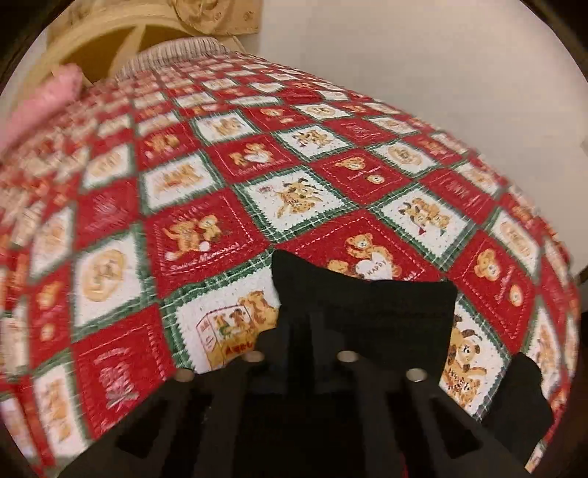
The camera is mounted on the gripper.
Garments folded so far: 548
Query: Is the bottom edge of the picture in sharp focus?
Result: No, it's blurry
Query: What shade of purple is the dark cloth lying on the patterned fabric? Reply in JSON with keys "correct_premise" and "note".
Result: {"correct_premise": false, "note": "The cloth lying on the patterned fabric is black, not purple."}
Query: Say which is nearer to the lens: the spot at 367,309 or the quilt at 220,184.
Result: That would be the spot at 367,309.
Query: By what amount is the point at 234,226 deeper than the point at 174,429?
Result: by 13.6 cm
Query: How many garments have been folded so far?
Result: 548 garments
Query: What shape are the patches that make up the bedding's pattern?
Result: The patches are squares laid out in a checkered grid.
